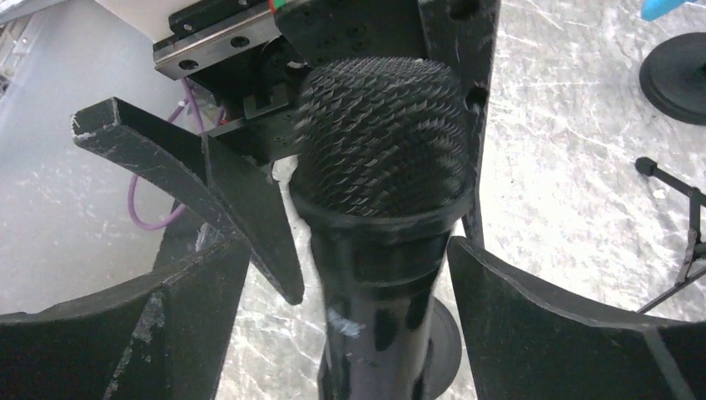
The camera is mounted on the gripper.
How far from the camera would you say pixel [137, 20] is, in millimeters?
Approximately 110 mm.
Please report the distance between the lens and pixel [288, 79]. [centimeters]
Approximately 15.3 cm.
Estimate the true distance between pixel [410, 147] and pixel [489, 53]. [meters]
Approximately 0.040 m.
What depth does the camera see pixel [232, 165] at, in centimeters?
Approximately 16.4 cm.
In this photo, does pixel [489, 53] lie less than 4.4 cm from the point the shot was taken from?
No.
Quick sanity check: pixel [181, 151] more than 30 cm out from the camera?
No.
